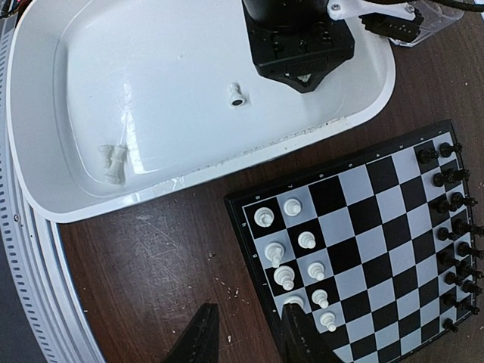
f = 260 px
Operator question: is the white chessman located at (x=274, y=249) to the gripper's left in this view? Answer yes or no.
no
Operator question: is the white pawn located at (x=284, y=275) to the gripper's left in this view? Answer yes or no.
no
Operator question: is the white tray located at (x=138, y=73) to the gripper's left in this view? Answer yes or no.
yes
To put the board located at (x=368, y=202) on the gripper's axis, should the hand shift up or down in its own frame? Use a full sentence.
To aim directly at the board located at (x=368, y=202), the end effector must shift, in its own frame, down.
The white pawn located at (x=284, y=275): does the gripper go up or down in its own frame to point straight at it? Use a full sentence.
For pointing at the white pawn located at (x=284, y=275), the required vertical shift in gripper coordinates is down.
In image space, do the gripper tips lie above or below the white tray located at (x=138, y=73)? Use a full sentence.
The gripper tips appear below the white tray located at (x=138, y=73) in the picture.
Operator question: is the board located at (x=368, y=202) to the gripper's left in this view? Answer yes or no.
no
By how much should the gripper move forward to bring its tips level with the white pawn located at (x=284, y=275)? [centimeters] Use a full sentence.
The remaining forward travel before the fingers are even with the white pawn located at (x=284, y=275) is 10.2 cm.
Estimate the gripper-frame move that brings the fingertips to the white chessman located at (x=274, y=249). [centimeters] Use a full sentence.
In the gripper frame, the offset from the fingertips to the white chessman located at (x=274, y=249) is 2.3 cm to the right, 5.5 cm down and 11.1 cm forward.
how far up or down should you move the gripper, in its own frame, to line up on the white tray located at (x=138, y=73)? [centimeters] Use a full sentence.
The up/down offset of the white tray located at (x=138, y=73) from the tool axis, in the tool frame, is 9.3 cm up.
